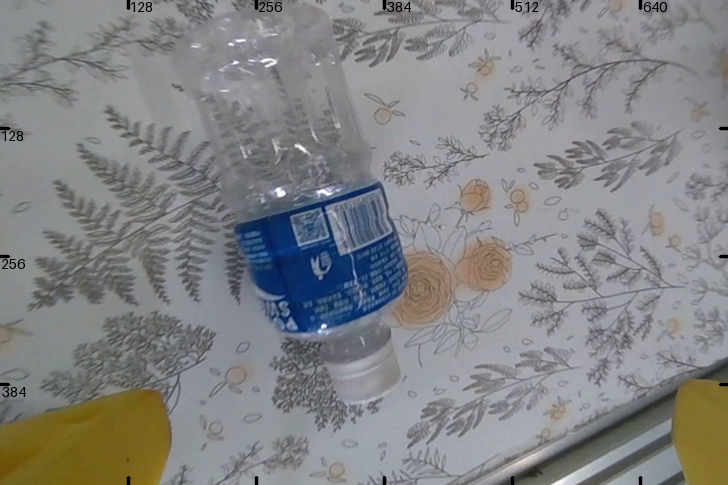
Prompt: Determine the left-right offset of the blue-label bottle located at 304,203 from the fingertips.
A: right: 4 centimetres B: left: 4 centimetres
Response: B

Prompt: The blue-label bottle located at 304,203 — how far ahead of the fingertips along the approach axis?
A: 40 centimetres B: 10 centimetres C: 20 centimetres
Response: B

